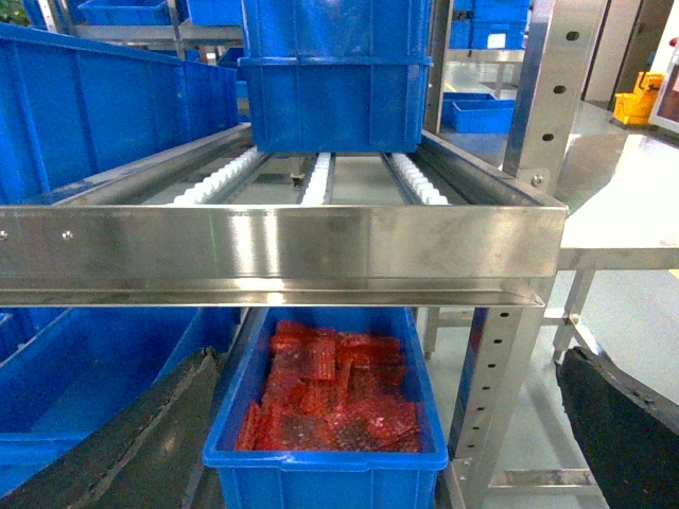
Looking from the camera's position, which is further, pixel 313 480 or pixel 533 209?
pixel 313 480

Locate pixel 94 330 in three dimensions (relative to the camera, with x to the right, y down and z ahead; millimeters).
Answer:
(-610, 158, 1029)

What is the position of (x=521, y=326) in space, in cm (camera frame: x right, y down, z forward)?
(26.4, 9.2, 64.2)

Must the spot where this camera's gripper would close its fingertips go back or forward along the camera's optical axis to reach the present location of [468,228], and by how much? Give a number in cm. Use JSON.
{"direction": "forward", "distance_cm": 26.9}

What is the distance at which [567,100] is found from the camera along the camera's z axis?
438mm

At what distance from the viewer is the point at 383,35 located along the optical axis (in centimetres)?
73.9

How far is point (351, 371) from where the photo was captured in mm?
905

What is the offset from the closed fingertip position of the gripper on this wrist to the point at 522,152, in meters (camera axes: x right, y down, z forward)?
(0.185, -0.148, 0.367)

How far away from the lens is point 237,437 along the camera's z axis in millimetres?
700

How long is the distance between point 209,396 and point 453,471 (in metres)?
0.761

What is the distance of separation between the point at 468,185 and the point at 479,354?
0.247 meters

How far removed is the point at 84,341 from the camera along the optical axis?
103.4 cm

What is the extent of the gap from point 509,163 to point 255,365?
1.946 ft

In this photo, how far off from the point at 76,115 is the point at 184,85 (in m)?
0.362

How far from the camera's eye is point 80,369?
1016 mm

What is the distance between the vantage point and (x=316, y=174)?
629 millimetres

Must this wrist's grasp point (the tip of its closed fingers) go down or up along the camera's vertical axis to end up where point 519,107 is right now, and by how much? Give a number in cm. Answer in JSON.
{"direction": "up", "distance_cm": 19.7}

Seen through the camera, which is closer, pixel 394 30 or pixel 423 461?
pixel 423 461

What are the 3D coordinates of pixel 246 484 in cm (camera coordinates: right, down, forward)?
(-14.5, 31.9, 61.7)

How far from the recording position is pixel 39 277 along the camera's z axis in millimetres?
387

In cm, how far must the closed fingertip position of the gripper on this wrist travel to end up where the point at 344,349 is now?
86.1

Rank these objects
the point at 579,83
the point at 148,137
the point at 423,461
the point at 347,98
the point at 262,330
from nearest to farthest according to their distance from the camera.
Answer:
the point at 579,83, the point at 423,461, the point at 148,137, the point at 347,98, the point at 262,330

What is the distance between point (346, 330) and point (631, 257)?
0.623 meters

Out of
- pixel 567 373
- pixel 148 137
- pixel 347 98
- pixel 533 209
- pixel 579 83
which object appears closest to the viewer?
pixel 567 373

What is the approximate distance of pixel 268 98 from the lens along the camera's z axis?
2.606ft

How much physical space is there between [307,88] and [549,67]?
1.545ft

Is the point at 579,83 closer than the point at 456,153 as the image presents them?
Yes
